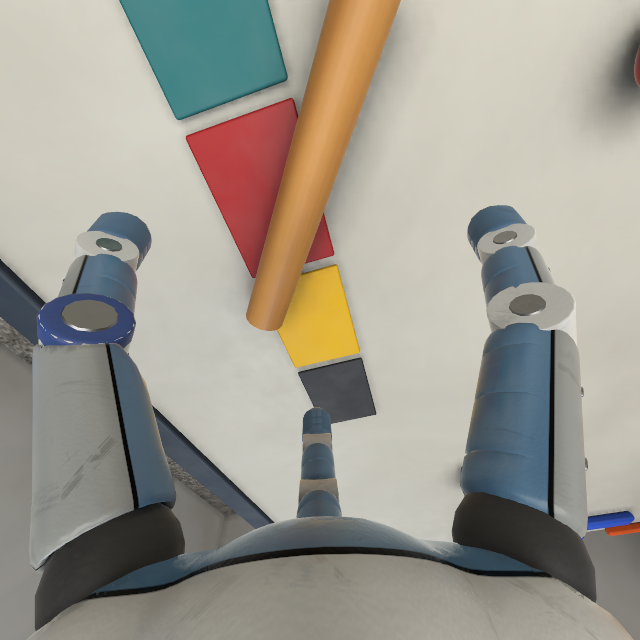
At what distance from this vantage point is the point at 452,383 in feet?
1.348

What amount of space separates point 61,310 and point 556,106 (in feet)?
1.102

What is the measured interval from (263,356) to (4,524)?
1.801m

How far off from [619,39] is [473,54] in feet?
0.342

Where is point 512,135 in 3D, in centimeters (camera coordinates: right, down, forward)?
(16.0, -15.3, 22.9)

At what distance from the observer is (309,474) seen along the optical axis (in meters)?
0.134

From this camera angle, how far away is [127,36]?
0.185m

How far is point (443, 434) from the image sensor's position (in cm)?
49.2

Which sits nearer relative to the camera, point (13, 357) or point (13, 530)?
point (13, 530)

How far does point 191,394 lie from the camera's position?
0.398 meters

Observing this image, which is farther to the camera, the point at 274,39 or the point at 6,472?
the point at 6,472

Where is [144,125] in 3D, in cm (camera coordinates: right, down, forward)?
(-13.6, -15.0, 21.4)

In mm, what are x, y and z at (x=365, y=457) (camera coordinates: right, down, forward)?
(87, 262, 526)

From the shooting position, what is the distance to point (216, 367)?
36.9cm

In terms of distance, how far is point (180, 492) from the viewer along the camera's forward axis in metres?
2.258

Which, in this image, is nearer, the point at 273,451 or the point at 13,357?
the point at 273,451

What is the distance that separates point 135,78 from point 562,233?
397mm

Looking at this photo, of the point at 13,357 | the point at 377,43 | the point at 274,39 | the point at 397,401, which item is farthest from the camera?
the point at 13,357

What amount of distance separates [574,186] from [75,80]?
416mm

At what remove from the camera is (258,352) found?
0.357 m

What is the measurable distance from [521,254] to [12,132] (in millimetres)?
347

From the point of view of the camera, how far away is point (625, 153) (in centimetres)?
24.1

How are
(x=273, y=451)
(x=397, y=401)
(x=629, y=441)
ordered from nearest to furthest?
(x=397, y=401)
(x=273, y=451)
(x=629, y=441)
